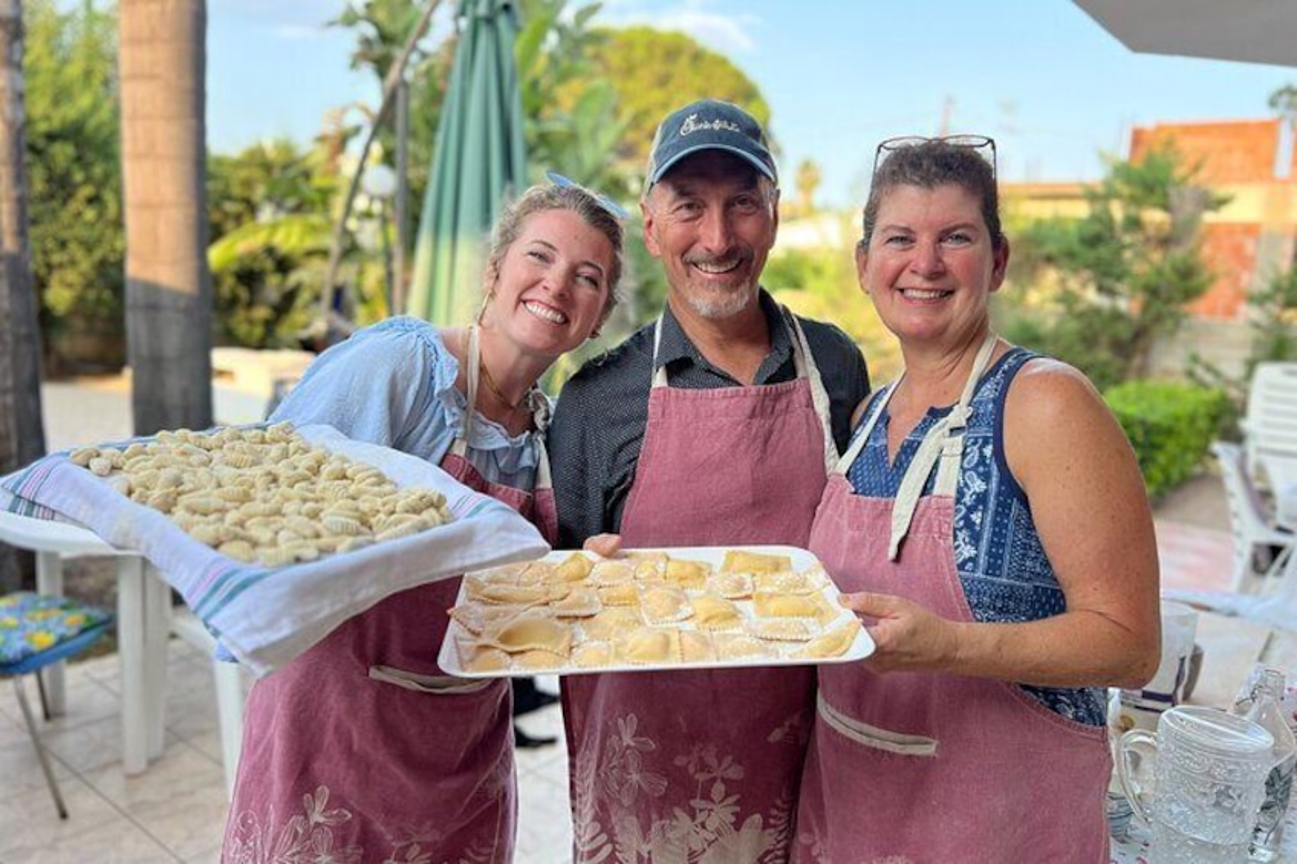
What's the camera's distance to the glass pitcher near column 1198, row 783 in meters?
1.51 m
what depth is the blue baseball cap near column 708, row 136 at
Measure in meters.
1.76 m
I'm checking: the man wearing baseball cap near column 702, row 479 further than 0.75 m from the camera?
yes
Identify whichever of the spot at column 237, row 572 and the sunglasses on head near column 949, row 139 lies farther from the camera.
the sunglasses on head near column 949, row 139
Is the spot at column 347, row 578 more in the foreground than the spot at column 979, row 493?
yes
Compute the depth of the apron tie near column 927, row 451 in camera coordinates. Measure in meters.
1.52 m
